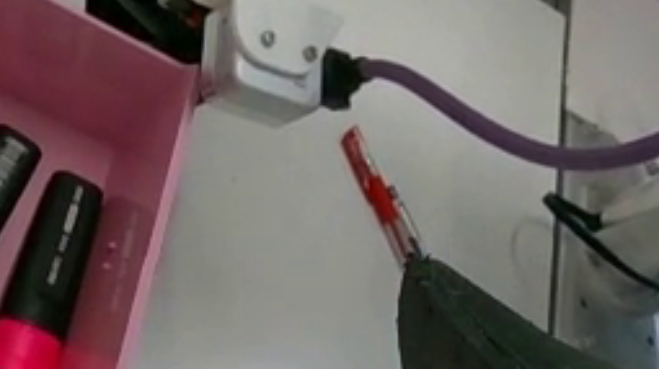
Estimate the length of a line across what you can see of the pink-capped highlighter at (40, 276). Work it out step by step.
Actual size: about 2.5 cm
Endpoints: (16, 270), (79, 287)
Apparent size = sqrt((79 - 16)^2 + (287 - 270)^2) = 65 px
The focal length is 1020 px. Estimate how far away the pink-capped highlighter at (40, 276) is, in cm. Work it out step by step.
Distance from the camera = focal length * actual size / apparent size = 1020 * 2.5 / 65 = 39.2 cm
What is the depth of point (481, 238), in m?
0.667
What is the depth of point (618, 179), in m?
0.714
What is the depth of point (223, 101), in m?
0.391
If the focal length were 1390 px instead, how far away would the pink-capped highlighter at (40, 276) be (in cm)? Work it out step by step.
Distance from the camera = focal length * actual size / apparent size = 1390 * 2.5 / 65 = 53.5 cm
